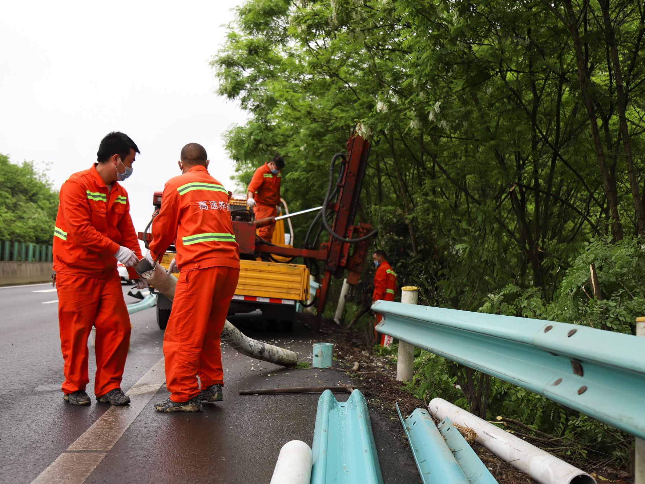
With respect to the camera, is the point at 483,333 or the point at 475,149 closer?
the point at 483,333

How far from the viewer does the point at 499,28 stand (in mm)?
7583

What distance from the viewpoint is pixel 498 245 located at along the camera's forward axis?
927cm

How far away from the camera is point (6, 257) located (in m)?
32.5

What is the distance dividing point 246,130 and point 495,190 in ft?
33.6

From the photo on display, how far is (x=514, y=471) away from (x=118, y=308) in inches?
126

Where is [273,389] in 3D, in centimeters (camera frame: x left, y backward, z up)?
(39, -515, -119)

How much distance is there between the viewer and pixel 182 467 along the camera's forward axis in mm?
3156

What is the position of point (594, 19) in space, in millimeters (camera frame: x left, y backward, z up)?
(-3148, -7433, 2577)

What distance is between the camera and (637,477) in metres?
2.30

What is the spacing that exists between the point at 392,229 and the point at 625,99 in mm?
7326

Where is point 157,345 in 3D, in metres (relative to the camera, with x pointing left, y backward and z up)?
(2.22, -8.53, -1.39)

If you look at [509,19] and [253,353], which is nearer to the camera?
[253,353]

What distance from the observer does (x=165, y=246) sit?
4.91 m

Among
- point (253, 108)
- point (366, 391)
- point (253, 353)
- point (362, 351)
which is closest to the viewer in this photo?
point (366, 391)

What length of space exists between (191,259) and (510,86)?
5.48m

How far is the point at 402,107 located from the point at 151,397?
5966mm

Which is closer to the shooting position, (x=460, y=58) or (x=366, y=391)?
(x=366, y=391)

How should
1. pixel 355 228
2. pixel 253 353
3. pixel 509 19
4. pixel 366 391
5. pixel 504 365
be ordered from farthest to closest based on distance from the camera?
pixel 355 228
pixel 509 19
pixel 253 353
pixel 366 391
pixel 504 365

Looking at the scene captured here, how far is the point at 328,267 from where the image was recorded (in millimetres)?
11137

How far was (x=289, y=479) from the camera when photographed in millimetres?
2371

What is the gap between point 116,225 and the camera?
5.21 metres

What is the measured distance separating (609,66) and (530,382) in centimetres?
578
